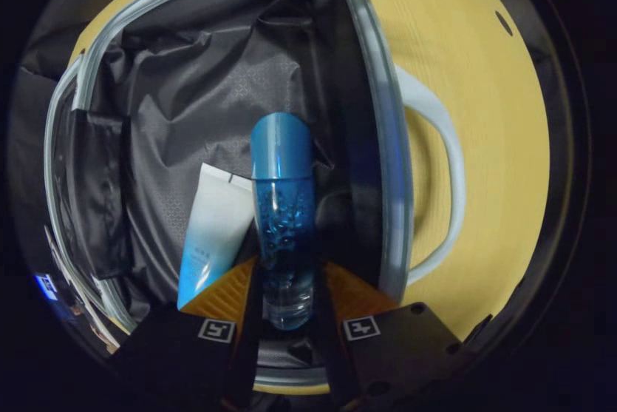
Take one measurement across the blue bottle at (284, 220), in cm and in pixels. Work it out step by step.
Real size: about 3.1 cm
Opposite edges: (257, 223), (314, 218)
Size in pixels = sqrt((314 - 257)^2 + (223 - 218)^2) = 57 px
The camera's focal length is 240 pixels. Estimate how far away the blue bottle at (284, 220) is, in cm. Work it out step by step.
Depth = focal length * real size / size in pixels = 240 * 3.1 / 57 = 13.1 cm
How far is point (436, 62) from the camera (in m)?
0.182
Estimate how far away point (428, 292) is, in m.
0.178
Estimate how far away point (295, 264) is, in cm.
12.8
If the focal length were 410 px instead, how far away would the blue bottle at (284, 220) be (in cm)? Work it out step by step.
Depth = focal length * real size / size in pixels = 410 * 3.1 / 57 = 22.3 cm
